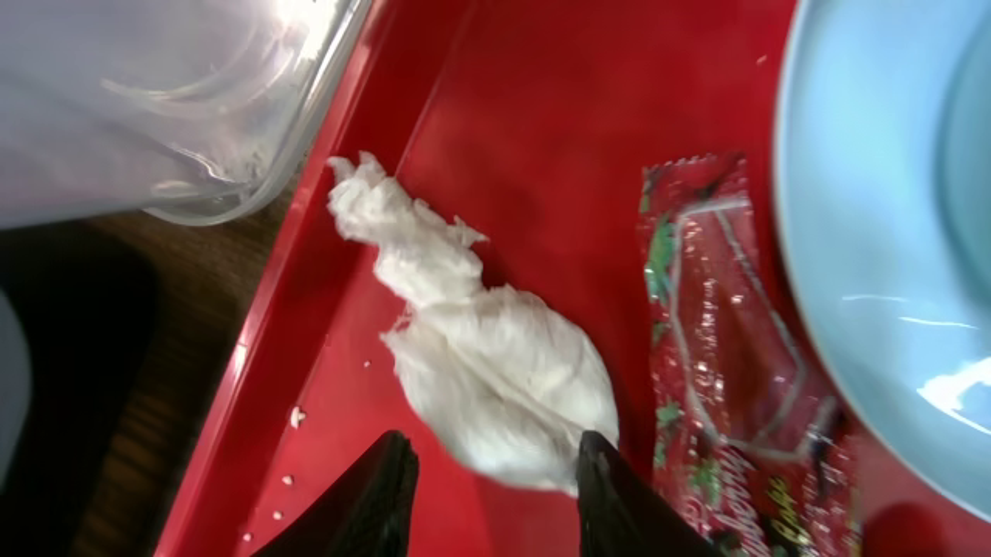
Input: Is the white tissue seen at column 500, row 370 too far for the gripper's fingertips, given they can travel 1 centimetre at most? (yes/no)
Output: yes
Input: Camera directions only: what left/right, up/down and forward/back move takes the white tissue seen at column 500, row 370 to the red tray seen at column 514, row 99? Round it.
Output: 0 centimetres to the right, 6 centimetres up, 0 centimetres forward
